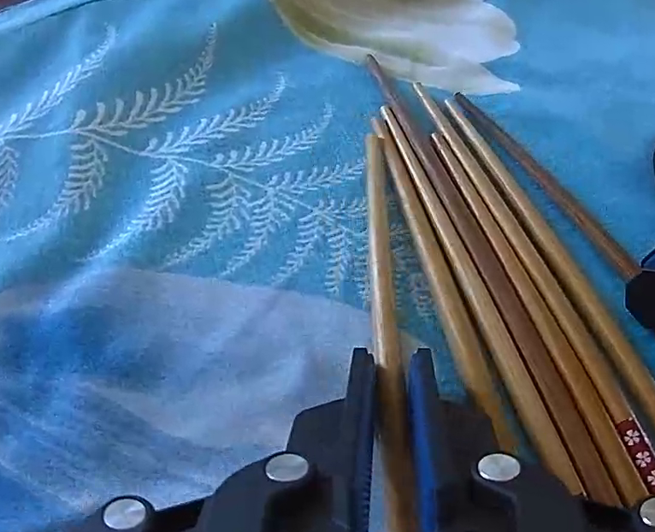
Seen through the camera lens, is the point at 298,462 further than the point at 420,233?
No

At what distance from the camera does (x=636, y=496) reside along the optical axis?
0.104m

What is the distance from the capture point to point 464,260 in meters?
0.148

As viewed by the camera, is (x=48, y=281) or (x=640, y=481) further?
(x=48, y=281)

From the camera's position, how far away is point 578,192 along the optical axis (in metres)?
0.171

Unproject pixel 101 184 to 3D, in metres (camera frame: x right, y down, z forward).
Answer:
(-0.076, -0.026, 0.164)

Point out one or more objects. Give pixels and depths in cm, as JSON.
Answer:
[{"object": "blue floral tablecloth", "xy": [59, 210], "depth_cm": 15.6}]

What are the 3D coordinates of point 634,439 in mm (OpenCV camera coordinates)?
(77, 46, 113)

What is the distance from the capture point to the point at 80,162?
16.6 cm

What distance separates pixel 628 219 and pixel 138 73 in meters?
0.193

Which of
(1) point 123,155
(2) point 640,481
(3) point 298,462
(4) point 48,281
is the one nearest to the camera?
(3) point 298,462

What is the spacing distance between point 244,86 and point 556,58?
0.482ft

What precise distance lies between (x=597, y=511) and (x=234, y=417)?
0.277ft

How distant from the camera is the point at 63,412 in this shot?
0.121 metres

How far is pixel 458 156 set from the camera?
174mm

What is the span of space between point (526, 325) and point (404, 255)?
41 millimetres

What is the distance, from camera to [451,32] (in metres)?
0.227

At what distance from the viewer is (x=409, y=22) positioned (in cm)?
23.0
